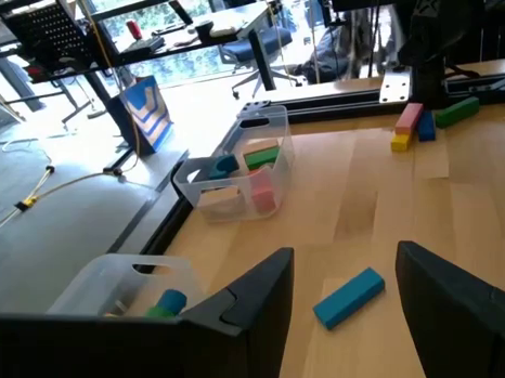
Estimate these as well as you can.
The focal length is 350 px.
Input: What size is the blue block at (350, 297) along its longest edge in centimeters? Digits only.
Output: 7.6
Input: What's the blue block at (350, 297)'s width in centimeters? Digits only.
Output: 2.8
Input: What's the depth to the blue block at (350, 297) in centimeters? Digits only.
Output: 35.3
